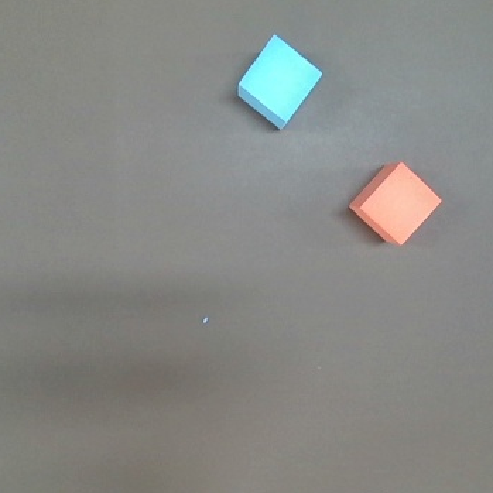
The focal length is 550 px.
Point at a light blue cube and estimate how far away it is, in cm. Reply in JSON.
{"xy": [280, 79], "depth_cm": 53.6}
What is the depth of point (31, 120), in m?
0.599
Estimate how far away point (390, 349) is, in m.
0.646
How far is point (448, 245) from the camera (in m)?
0.622
